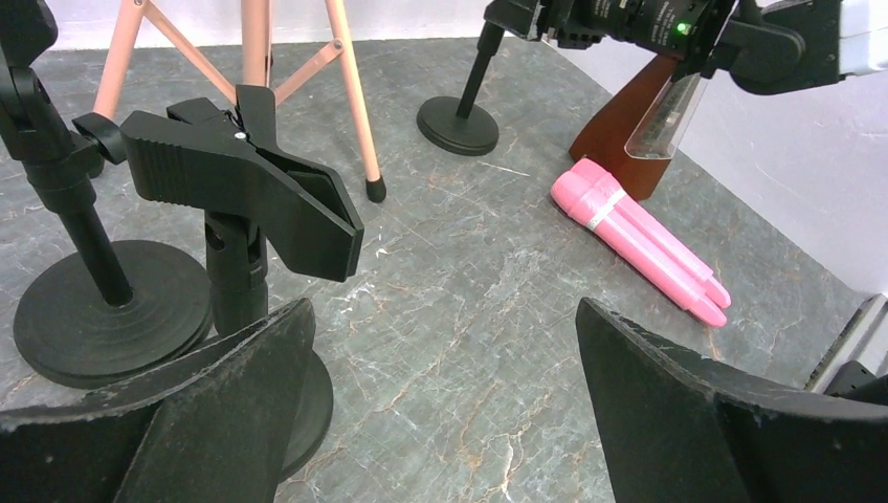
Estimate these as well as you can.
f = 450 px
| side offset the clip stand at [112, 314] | Left: 22.2 cm |
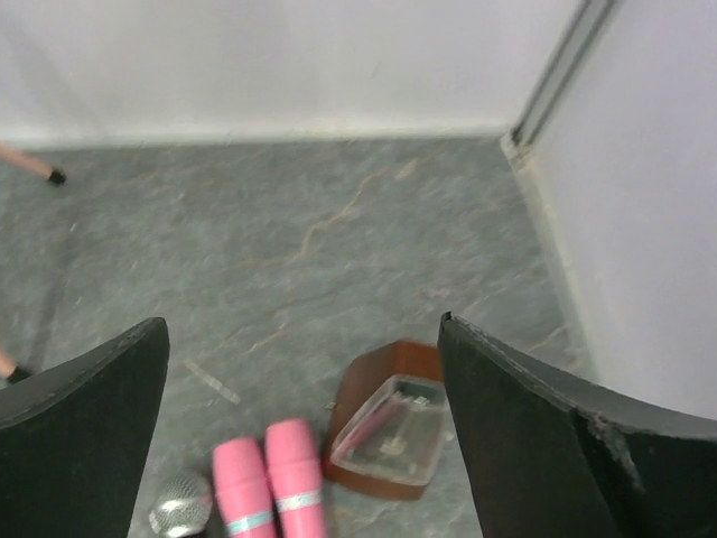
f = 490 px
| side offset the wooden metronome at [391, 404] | Right: 5.0 cm |
